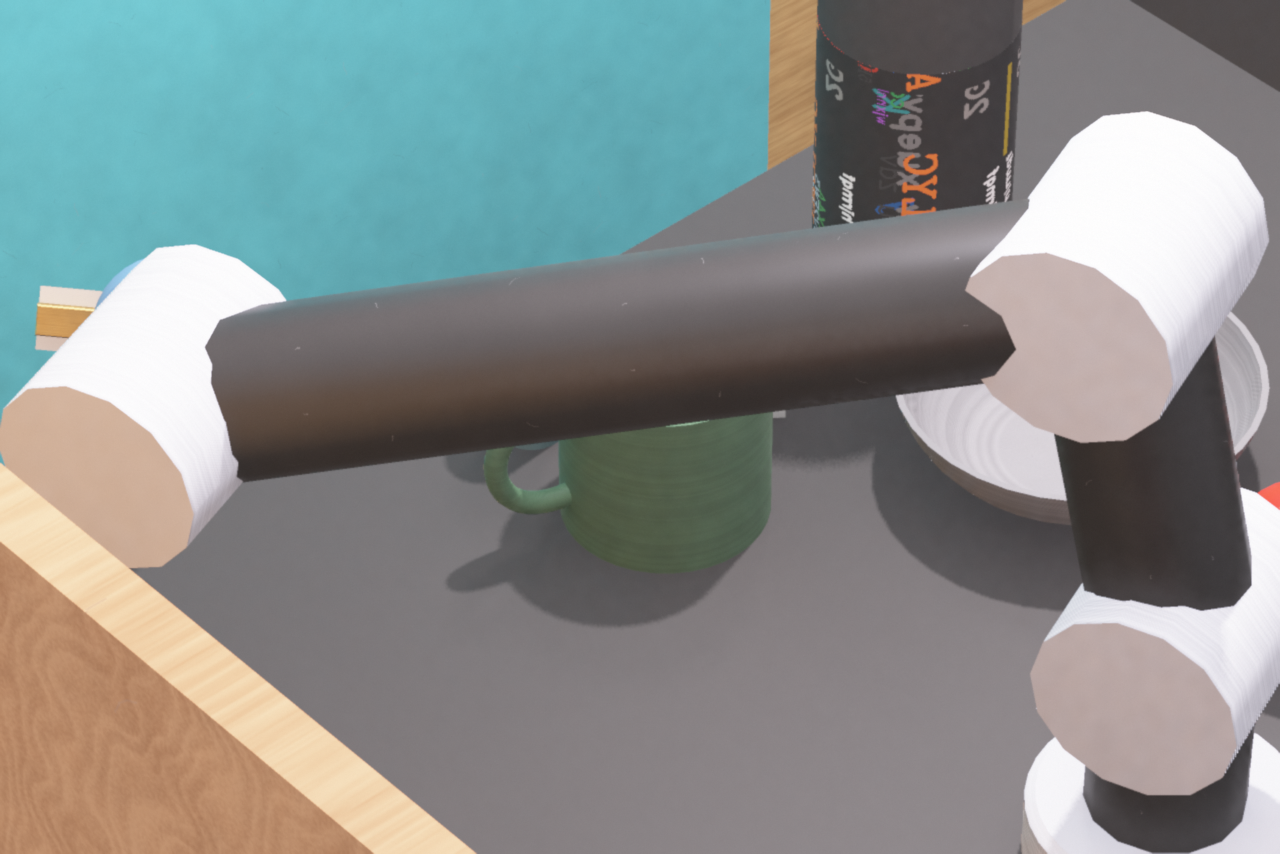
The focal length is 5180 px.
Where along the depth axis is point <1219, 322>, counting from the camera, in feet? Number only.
6.2
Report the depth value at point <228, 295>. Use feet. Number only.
6.3
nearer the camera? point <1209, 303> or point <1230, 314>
point <1209, 303>
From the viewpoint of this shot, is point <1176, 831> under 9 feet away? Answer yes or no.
yes
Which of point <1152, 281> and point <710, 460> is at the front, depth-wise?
point <1152, 281>
